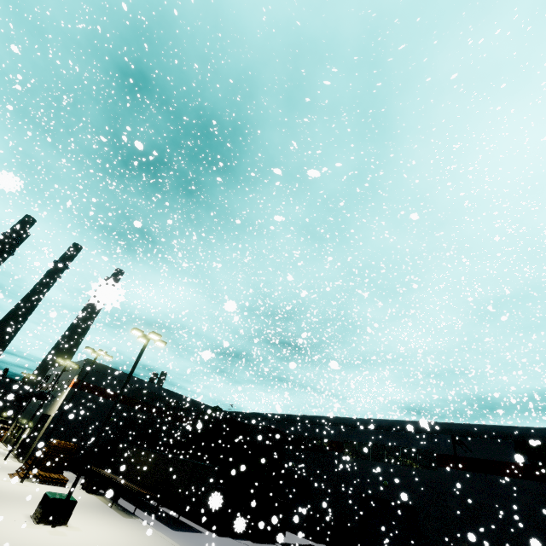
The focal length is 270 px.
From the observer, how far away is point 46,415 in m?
34.2

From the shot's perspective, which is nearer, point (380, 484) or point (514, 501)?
point (514, 501)

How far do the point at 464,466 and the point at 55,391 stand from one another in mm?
47732

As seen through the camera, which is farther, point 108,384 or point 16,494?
point 108,384

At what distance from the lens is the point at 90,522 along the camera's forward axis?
15.1 meters

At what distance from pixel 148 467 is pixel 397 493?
22.3 meters

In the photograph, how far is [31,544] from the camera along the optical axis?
35.1 feet

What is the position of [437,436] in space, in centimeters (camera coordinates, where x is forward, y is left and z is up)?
(2441, -1468, -1461)

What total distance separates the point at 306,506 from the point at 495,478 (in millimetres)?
17703

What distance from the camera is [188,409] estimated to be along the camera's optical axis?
135ft

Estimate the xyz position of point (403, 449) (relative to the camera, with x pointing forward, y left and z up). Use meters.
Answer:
(25.69, -12.24, -16.58)

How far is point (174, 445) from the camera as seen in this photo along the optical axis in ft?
103

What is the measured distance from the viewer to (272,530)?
2231 cm

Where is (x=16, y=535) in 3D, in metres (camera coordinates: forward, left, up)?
(11.17, 10.49, -10.74)

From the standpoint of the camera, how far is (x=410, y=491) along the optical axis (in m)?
23.5

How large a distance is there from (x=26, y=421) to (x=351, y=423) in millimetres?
43932

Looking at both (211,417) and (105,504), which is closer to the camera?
(105,504)

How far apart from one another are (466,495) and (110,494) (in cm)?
2688

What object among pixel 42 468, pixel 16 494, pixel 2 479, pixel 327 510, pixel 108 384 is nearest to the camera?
pixel 16 494

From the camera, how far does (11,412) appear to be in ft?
24.0

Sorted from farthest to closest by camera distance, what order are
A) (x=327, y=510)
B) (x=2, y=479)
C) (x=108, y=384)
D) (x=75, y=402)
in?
(x=108, y=384) > (x=75, y=402) > (x=327, y=510) > (x=2, y=479)

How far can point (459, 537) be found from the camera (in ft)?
65.8

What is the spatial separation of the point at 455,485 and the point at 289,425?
18.5m
